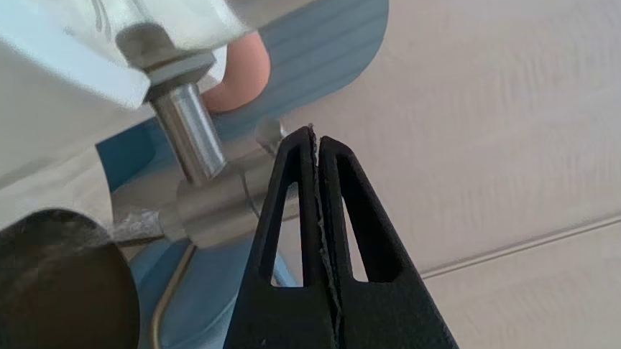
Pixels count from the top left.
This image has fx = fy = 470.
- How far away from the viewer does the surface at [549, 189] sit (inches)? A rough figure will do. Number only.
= 42
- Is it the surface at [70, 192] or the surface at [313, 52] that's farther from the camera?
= surface at [313, 52]
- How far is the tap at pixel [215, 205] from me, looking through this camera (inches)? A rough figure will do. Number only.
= 6
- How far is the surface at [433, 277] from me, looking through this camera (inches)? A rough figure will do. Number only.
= 47
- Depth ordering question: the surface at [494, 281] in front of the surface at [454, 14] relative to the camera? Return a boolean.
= False
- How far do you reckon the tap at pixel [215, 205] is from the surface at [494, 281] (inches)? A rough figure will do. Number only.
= 45
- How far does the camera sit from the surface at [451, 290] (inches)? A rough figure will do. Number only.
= 47
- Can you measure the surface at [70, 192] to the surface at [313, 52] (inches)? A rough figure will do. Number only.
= 29
